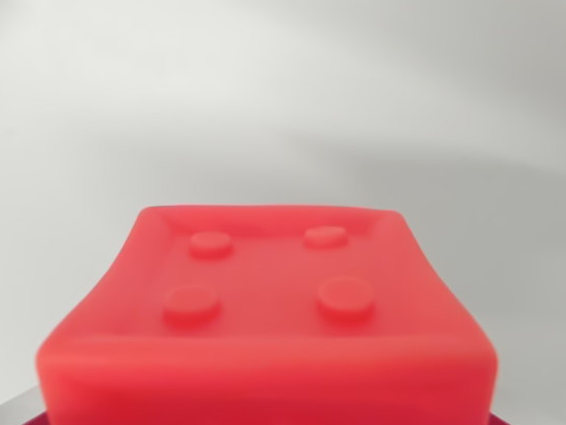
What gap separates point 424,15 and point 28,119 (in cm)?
14.2

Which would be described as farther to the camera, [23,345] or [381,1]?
[23,345]

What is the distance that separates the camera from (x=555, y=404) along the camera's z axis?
21.9 cm

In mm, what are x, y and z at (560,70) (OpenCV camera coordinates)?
(95, -49, 179)

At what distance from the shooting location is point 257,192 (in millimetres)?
193

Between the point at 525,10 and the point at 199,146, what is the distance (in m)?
0.120

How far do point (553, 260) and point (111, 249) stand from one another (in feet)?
0.552

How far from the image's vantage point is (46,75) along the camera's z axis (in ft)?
0.592

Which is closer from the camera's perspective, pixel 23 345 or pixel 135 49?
pixel 135 49

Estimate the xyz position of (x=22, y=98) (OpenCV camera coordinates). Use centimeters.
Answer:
(-9.1, -4.0, 18.3)

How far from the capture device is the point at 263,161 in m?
0.189

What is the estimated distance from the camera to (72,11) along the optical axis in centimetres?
17.4

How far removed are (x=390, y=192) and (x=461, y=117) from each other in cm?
3.6

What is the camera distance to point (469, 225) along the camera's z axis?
0.196 meters

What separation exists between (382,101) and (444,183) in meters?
0.038

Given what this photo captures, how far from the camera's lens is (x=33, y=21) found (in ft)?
0.575

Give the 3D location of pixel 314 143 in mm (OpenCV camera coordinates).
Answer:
(11, -25, 187)

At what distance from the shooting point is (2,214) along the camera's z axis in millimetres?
196

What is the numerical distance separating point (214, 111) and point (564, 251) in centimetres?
14.1

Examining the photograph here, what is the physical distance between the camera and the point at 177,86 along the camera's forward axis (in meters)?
0.181

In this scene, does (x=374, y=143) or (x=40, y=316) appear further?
(x=40, y=316)
